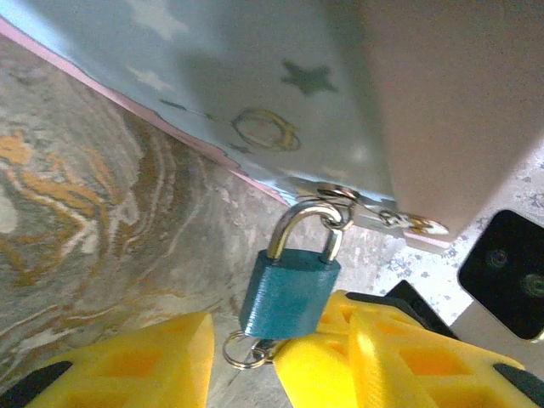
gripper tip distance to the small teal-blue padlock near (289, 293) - 1.1 centimeters
